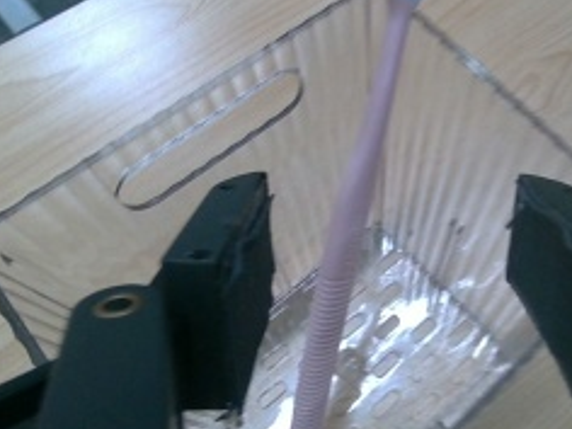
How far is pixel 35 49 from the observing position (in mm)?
312

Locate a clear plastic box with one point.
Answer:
[209,151]

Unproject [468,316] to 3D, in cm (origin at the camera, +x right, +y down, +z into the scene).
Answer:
(7.2, 4.0, 19.9)

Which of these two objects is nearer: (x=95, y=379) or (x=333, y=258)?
(x=95, y=379)

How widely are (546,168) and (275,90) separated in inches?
2.73

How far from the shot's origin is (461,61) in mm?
119

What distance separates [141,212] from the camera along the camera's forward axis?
13.5 centimetres

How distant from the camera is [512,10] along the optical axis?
27.7cm

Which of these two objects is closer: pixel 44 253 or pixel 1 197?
pixel 44 253

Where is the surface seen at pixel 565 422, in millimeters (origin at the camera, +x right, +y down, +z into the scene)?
(101, 76, 177)

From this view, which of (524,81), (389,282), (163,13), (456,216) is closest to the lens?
(456,216)

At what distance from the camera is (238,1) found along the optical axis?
31.0 centimetres

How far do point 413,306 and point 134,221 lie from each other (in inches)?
4.64

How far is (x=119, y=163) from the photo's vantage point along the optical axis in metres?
0.122

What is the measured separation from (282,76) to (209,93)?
2.0 centimetres

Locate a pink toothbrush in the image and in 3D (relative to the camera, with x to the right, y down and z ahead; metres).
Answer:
[355, 224], at (0.019, 0.003, 0.138)

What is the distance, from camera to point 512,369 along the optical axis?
0.112 m

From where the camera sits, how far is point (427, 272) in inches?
8.20
